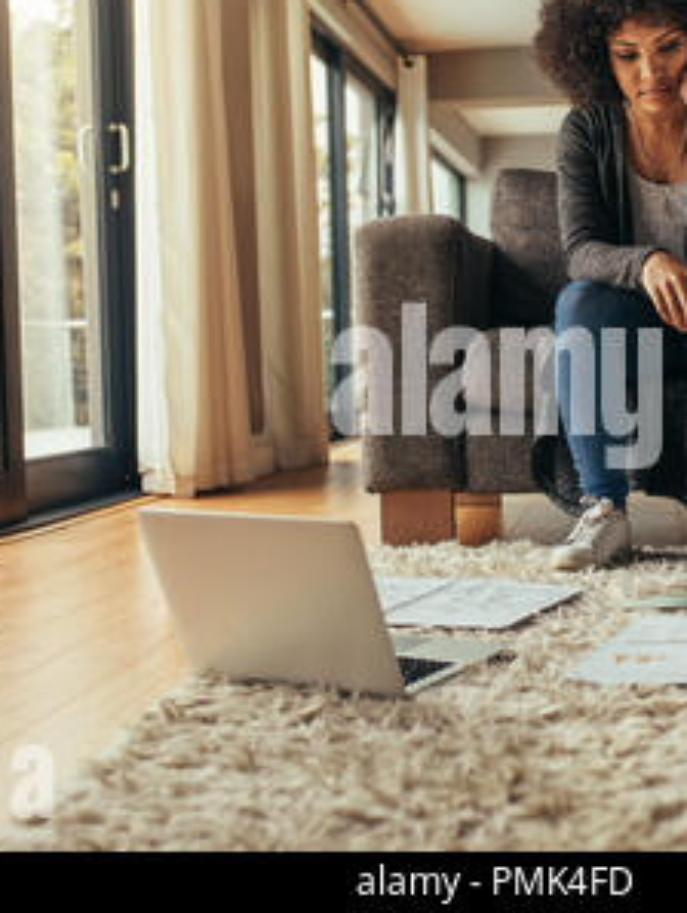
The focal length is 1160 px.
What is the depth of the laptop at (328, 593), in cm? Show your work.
Endpoints: (169, 616), (502, 650)
Physical size ≈ 30.1 cm
Size in the image = sqrt((502 - 169)^2 + (650 - 616)^2) = 335 px
Depth = focal length * physical size / size in the image = 1160 * 30.1 / 335 = 104.2 cm
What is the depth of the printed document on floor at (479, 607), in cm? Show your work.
Endpoints: (379, 592), (581, 592)
Physical size ≈ 25.9 cm
Size in the image = 581 - 379 = 202 px
Depth = focal length * physical size / size in the image = 1160 * 25.9 / 202 = 148.7 cm
